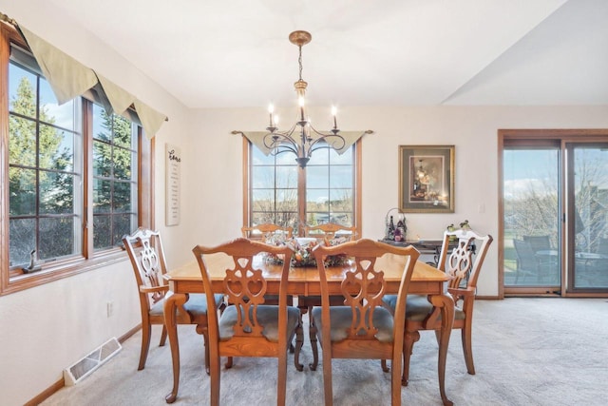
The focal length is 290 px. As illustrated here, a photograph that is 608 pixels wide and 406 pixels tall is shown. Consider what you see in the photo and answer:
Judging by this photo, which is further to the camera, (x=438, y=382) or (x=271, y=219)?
(x=271, y=219)

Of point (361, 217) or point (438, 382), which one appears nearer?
point (438, 382)

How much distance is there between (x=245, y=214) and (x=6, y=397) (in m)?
2.61

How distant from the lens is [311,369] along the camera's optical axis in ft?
6.75

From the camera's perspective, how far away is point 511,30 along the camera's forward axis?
2.10 metres

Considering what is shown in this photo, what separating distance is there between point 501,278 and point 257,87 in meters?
3.82

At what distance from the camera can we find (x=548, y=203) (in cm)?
381

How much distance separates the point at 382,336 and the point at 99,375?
1967mm

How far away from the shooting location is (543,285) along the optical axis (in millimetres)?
3816

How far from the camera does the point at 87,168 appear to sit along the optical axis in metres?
2.21

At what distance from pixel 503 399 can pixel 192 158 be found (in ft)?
12.8

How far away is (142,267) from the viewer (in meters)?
2.20

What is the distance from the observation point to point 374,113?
3.80 m

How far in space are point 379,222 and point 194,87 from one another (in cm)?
276

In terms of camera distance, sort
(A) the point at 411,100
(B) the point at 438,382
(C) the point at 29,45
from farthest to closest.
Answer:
1. (A) the point at 411,100
2. (B) the point at 438,382
3. (C) the point at 29,45

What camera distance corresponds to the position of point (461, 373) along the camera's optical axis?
204 centimetres

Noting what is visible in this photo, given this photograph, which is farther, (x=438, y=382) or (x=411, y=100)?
(x=411, y=100)

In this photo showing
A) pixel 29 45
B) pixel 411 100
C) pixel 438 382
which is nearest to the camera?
pixel 29 45

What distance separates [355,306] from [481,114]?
3.48 meters

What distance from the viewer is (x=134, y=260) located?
1976mm

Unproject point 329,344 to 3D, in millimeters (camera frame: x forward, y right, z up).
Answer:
(1545, 136, -762)

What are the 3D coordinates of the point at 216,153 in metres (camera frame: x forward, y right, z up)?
(3.87, -1.18, 0.67)

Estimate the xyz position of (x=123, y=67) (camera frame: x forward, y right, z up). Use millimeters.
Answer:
(2520, -1589, 1184)
